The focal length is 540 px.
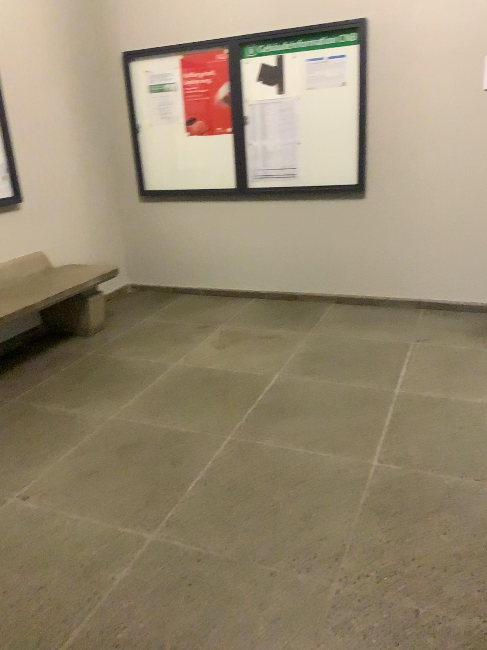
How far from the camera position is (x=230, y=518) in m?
2.03

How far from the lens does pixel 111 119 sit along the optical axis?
15.1 feet

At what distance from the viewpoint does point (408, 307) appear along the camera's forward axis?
13.5ft

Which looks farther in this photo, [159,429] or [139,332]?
[139,332]

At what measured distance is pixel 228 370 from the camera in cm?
325

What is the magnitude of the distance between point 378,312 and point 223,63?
2.21 metres

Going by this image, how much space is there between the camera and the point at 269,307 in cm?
432

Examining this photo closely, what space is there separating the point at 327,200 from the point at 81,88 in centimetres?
217

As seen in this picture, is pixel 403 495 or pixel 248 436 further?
pixel 248 436

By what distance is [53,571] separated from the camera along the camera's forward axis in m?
1.83

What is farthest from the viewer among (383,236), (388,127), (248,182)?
(248,182)

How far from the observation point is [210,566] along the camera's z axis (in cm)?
181

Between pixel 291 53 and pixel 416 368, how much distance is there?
2393 mm

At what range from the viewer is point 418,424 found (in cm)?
256

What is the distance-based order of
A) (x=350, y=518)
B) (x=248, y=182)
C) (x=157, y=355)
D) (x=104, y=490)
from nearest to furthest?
(x=350, y=518) → (x=104, y=490) → (x=157, y=355) → (x=248, y=182)

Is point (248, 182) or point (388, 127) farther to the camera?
point (248, 182)

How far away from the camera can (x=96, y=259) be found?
4.68m

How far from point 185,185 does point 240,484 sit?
298 cm

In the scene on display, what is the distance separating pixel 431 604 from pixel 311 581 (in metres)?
0.36

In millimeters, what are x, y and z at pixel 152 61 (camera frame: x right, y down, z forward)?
(-718, -2042, 4293)

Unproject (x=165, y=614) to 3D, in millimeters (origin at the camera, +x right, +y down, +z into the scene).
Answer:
(-235, 897, 1634)

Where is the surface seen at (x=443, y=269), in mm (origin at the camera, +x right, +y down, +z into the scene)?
(1472, -356, 3941)

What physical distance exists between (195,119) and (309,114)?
941 mm
